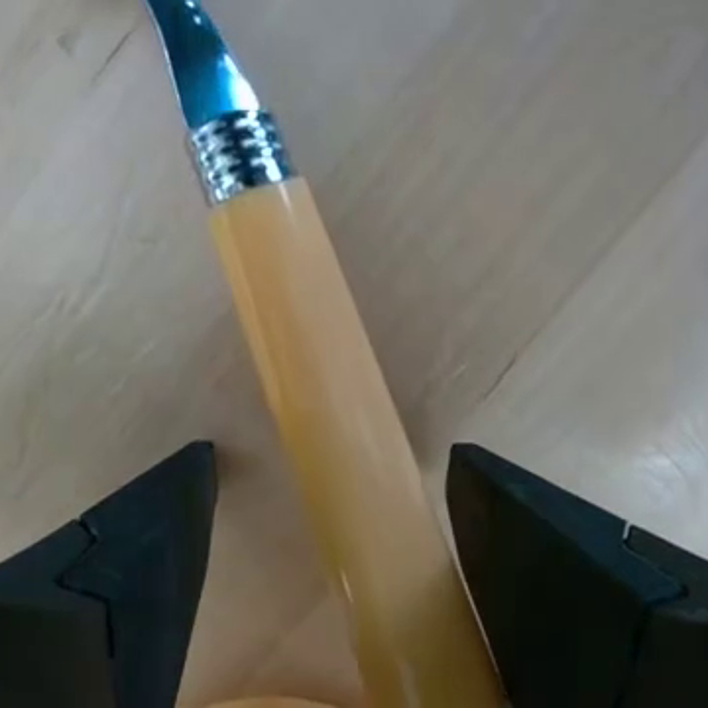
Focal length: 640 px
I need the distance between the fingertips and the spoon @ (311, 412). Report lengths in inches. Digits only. 1.0
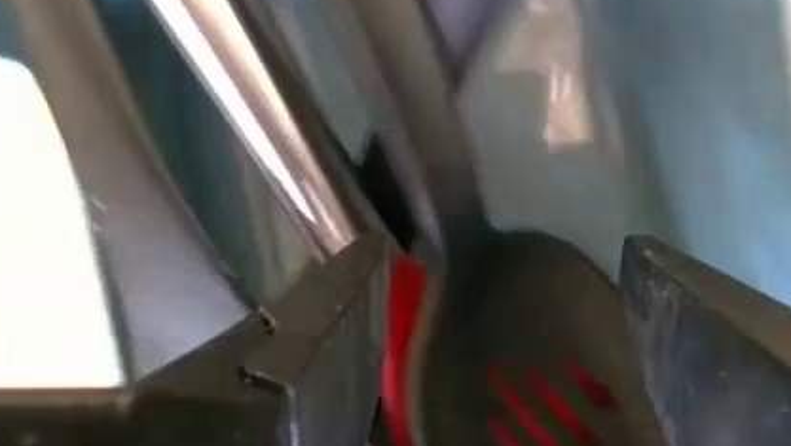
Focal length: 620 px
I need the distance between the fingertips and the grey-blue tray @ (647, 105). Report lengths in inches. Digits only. 3.2
